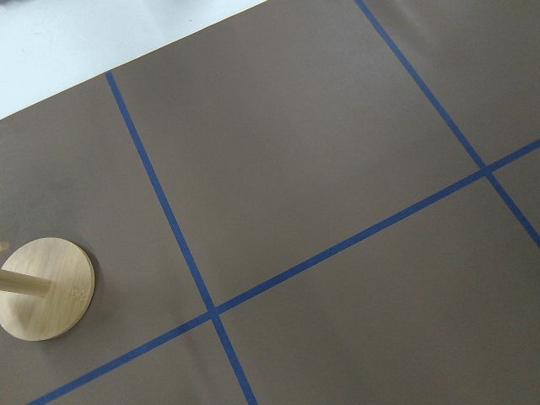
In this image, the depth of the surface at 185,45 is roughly 60.3 cm.
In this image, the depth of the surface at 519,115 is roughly 54.2 cm.
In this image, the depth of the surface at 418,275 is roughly 48.1 cm.
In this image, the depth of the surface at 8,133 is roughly 56.9 cm.
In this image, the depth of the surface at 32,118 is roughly 57.6 cm.
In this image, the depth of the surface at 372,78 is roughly 57.0 cm.
